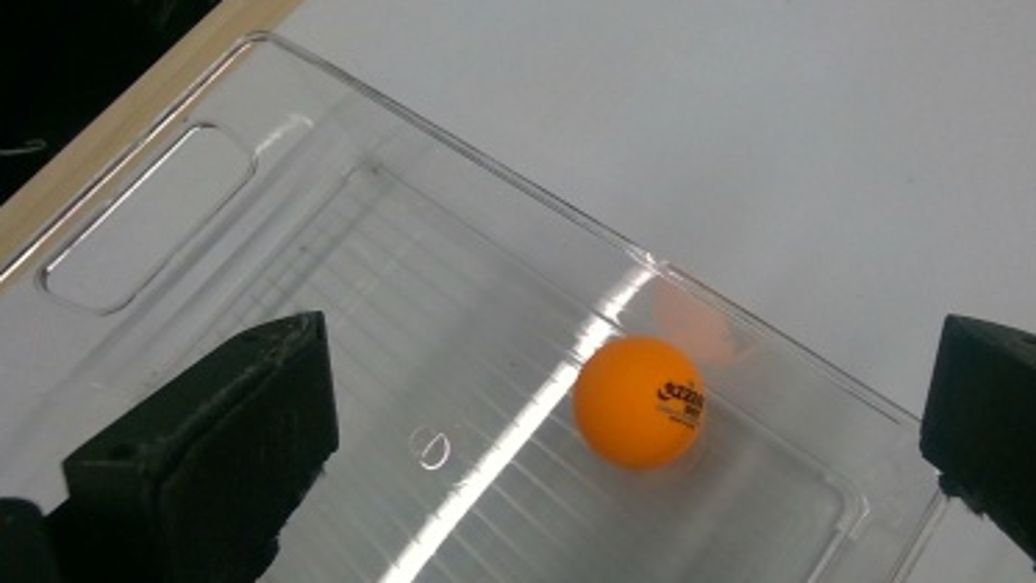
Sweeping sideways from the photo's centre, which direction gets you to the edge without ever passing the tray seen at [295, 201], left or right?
Right.
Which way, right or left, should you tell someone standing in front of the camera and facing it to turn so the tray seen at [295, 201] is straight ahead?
Right.
